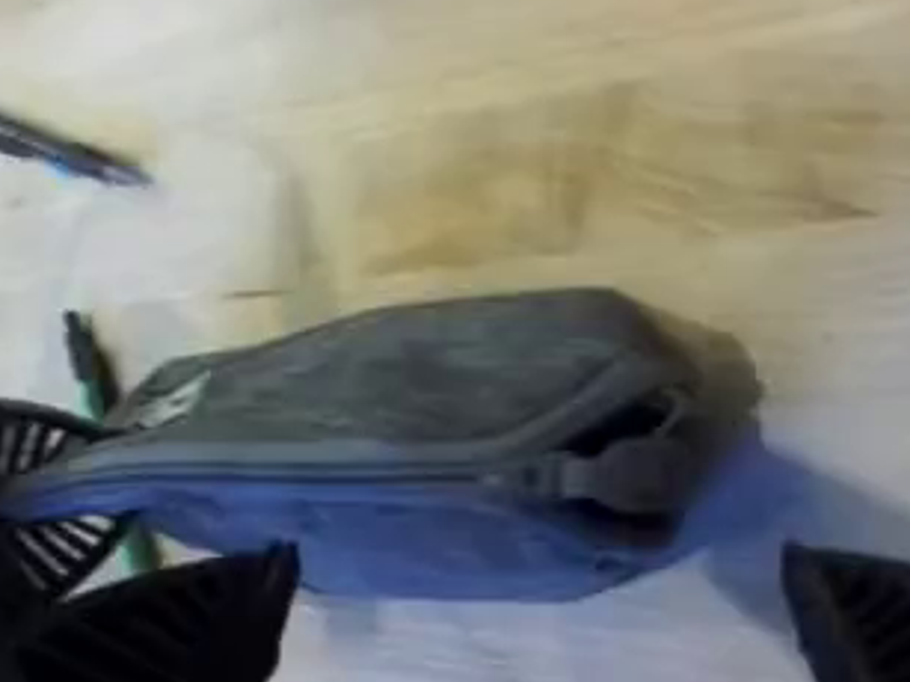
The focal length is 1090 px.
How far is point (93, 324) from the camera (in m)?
0.47
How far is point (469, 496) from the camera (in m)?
0.25
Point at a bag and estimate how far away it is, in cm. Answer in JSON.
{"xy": [401, 440], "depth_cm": 25.6}
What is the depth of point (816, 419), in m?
0.28
